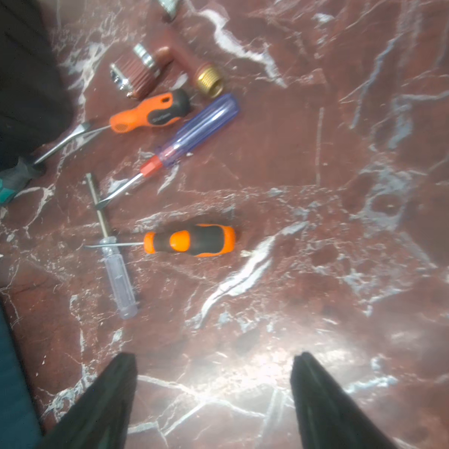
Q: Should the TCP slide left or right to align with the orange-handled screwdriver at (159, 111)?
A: That's left.
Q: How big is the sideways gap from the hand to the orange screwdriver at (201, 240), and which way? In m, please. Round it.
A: 0.01m left or so.
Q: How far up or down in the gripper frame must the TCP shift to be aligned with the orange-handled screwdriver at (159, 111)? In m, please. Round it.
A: Go 0.07m up.
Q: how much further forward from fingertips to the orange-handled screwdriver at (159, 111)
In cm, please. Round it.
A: Something like 18cm.
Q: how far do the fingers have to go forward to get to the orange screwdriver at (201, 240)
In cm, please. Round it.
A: Still 11cm.
